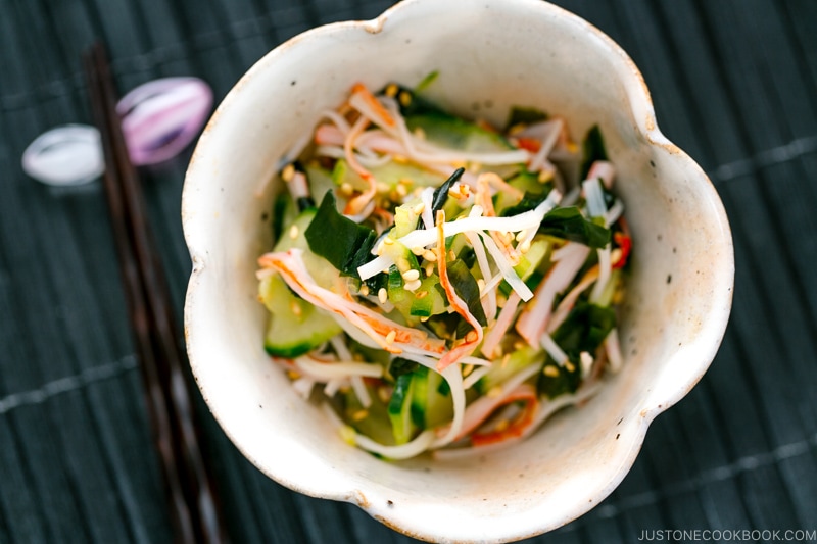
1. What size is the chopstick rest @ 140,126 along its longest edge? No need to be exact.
around 5 centimetres
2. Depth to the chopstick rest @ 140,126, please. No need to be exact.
The depth is 30 centimetres.
